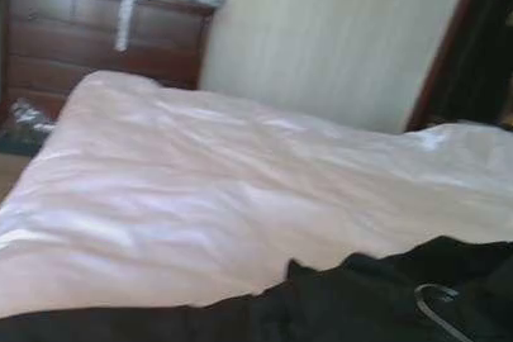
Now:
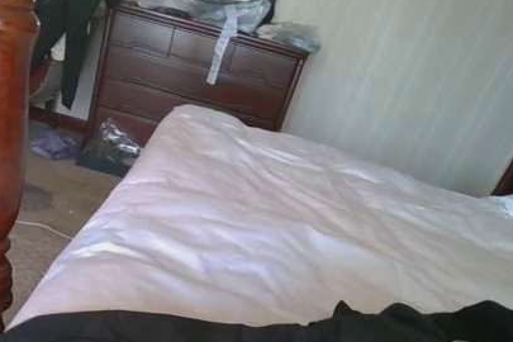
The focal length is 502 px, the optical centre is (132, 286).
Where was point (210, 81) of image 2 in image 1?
[120, 48]
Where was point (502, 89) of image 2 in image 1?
[400, 29]
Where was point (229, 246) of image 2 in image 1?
[161, 214]
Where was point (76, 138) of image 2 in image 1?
out of view
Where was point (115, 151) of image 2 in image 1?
[32, 132]
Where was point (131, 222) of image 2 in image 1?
[46, 202]
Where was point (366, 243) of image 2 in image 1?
[304, 193]
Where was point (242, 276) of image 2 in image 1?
[180, 247]
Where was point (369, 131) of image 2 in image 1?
[283, 83]
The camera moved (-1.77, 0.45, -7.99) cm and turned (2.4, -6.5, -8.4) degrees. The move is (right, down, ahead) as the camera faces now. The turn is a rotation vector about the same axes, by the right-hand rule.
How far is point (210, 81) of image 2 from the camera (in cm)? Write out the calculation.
In image 1: (120, 48)
Lens distortion: small
Corrected for the turn = (120, 48) rotated by (-2.4, 6.5, 8.4) degrees = (210, 76)
Shift in y = 76 - 81 = -5 px, too small to triangulate
Depth by eye: about 288.3 cm
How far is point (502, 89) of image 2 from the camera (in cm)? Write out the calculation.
In image 1: (400, 29)
Lens distortion: small
Corrected for the turn = (400, 29) rotated by (-2.4, 6.5, 8.4) degrees = (508, 85)
Shift in x = 508 - 502 = 6 px, too small to triangulate
Depth by eye: about 310.5 cm
